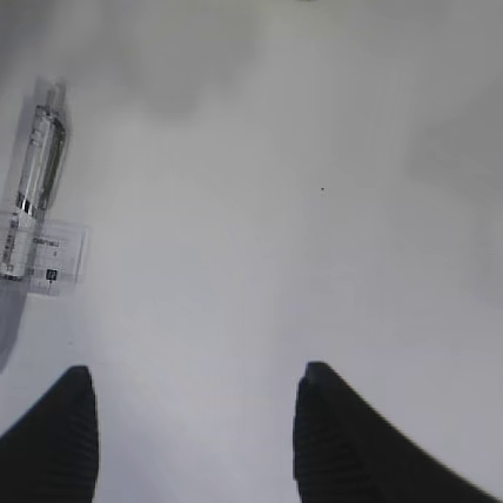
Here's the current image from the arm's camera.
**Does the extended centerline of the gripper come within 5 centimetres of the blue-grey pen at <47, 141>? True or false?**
False

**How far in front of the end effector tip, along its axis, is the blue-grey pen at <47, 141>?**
The blue-grey pen at <47, 141> is 18.1 centimetres ahead.

